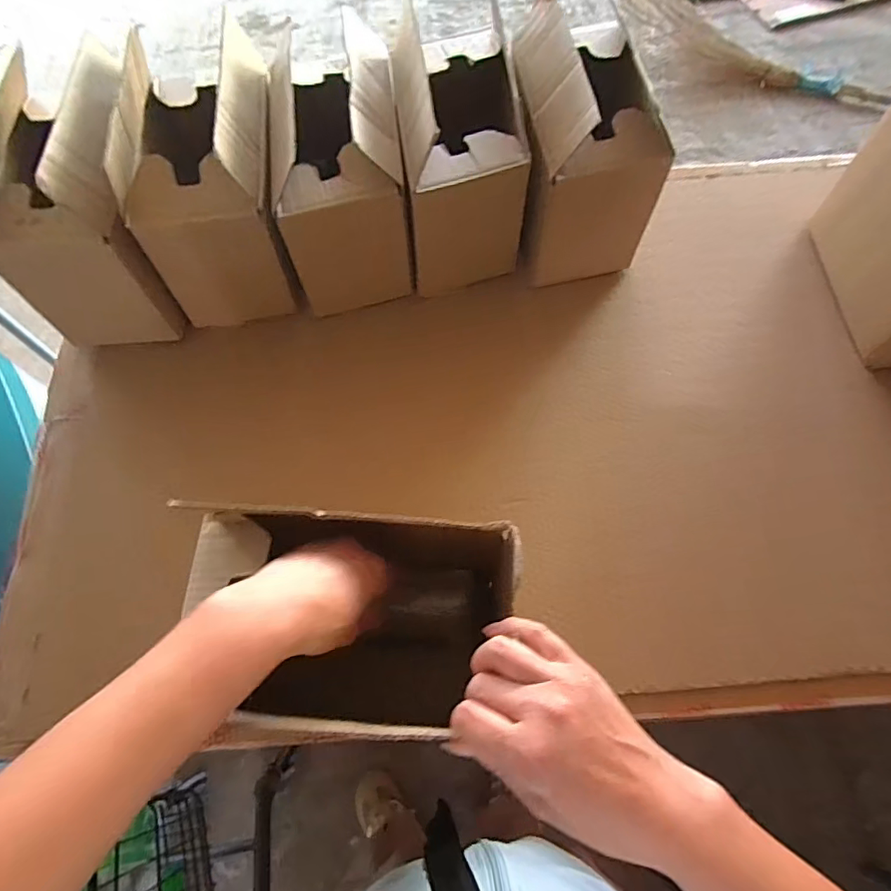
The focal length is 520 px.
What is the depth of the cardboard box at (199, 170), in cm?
59.7
